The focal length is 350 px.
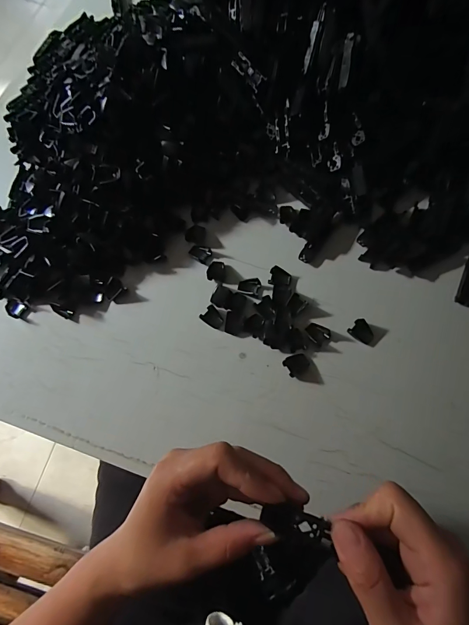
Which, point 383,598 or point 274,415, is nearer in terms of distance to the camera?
point 383,598

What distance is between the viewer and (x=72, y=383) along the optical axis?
357 mm

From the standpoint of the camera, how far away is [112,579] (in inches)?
8.44

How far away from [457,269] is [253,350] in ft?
0.775

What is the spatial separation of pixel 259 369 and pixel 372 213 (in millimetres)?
218

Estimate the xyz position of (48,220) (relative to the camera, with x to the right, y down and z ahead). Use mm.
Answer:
(-201, -99, 380)

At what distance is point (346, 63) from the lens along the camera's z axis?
1.257ft

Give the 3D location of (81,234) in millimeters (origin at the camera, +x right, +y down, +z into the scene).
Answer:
(-160, -82, 370)

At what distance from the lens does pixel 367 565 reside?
0.177 meters

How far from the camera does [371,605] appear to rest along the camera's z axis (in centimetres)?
17.2

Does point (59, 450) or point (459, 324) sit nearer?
point (459, 324)

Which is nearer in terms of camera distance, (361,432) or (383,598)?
(383,598)

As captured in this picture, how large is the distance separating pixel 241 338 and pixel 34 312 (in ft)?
0.743

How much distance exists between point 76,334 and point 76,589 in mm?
223

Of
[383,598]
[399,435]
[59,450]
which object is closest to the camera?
[383,598]

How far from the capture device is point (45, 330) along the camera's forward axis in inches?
14.80

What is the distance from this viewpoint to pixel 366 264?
38.1cm

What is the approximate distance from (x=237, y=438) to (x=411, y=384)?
175 millimetres

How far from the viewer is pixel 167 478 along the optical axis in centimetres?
20.4

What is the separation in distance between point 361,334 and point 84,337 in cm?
28.7

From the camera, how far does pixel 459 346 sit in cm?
34.9

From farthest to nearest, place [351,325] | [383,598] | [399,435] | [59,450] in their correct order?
[59,450], [351,325], [399,435], [383,598]

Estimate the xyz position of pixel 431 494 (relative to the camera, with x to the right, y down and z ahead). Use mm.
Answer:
(173, 159, 309)
